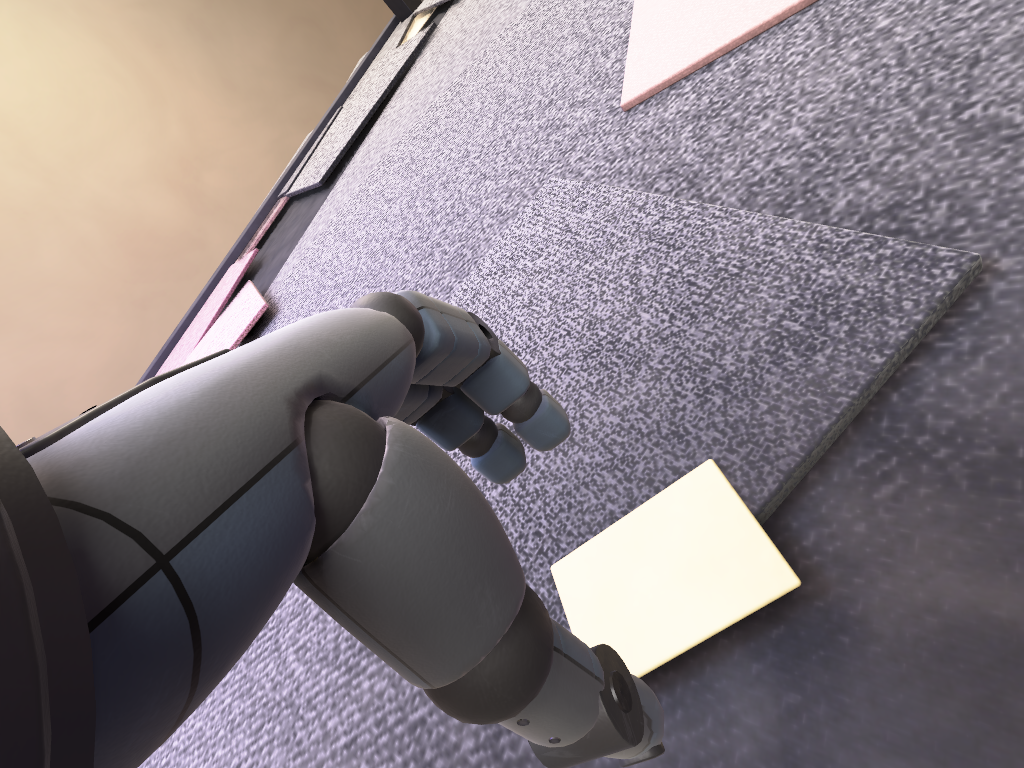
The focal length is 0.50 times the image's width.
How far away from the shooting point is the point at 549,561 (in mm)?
255

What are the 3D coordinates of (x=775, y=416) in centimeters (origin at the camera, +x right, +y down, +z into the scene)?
(10.9, 1.3, 22.1)

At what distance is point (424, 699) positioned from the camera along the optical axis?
0.27 m

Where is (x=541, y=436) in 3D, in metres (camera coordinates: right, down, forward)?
(0.009, 0.017, 0.170)

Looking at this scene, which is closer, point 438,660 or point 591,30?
point 438,660

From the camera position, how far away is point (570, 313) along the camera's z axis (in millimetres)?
342

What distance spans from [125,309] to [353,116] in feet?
3.78

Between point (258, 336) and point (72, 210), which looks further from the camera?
point (72, 210)

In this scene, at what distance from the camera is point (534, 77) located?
0.63m

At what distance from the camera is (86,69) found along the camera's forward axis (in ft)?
5.55

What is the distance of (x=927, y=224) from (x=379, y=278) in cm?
51.1

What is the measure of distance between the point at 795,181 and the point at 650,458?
0.18 meters

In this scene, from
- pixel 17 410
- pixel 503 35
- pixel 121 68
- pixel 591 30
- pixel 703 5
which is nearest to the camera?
pixel 703 5

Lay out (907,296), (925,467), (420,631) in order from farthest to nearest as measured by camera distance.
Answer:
1. (907,296)
2. (925,467)
3. (420,631)

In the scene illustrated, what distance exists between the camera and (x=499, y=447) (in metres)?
0.17

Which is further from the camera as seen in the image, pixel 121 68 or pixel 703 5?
pixel 121 68

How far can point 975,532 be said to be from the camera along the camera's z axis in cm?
17.0

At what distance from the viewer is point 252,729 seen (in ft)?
1.14

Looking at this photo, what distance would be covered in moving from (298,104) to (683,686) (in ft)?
8.22

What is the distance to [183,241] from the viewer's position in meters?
1.88

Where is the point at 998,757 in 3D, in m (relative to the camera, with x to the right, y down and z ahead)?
(0.131, 0.101, 0.144)

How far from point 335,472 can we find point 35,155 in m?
2.21

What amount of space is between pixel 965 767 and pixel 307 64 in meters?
2.67
